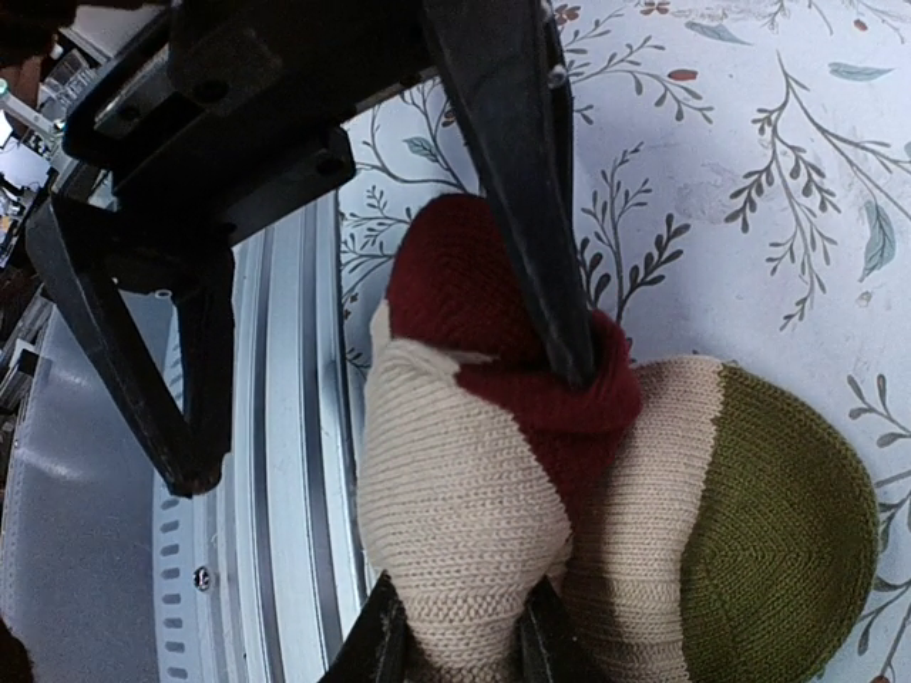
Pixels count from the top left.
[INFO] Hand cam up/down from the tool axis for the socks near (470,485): up
